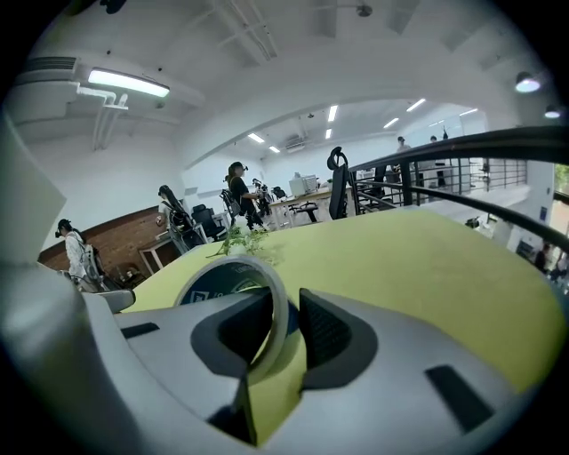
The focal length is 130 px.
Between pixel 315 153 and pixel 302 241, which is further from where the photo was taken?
pixel 315 153

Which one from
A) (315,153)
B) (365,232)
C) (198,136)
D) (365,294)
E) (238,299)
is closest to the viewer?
(238,299)

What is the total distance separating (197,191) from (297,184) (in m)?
2.824

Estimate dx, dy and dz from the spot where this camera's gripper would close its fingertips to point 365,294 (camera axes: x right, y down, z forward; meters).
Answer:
(0.133, 0.056, 0.073)

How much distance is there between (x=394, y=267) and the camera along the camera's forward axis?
8.16 inches

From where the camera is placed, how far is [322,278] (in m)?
0.247

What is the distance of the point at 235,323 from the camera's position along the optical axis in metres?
0.060

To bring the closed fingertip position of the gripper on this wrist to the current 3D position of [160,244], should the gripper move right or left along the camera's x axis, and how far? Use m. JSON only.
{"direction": "left", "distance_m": 2.006}

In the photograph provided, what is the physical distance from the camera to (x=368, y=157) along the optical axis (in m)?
4.695

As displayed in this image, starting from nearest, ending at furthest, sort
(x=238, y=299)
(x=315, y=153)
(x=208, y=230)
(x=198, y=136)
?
(x=238, y=299)
(x=198, y=136)
(x=208, y=230)
(x=315, y=153)

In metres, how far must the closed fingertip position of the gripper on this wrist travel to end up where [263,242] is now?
0.412

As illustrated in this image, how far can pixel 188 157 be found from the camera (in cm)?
249.2

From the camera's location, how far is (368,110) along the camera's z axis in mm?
3266

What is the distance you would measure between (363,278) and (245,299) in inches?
8.76

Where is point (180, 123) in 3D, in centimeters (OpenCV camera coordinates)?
(-246.1, -241.8, 221.4)

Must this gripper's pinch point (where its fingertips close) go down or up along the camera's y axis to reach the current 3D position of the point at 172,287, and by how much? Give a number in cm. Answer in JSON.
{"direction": "down", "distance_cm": 14.6}

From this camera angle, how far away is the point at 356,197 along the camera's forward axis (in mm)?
1919

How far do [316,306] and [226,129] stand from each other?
297.5cm

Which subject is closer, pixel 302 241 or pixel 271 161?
pixel 302 241

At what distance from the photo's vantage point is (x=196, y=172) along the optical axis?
310.3 centimetres

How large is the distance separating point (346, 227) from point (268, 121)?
2.351m

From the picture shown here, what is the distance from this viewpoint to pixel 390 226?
1.160 ft

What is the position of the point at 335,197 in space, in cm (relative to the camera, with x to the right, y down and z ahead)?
(41.1, -23.0, 105.5)

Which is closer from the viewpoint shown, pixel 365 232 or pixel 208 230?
pixel 365 232

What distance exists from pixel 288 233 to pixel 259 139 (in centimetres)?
477.4

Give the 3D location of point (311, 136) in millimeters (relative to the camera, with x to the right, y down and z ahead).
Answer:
(1076, -3700, 4922)

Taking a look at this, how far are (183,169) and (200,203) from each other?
0.975 metres
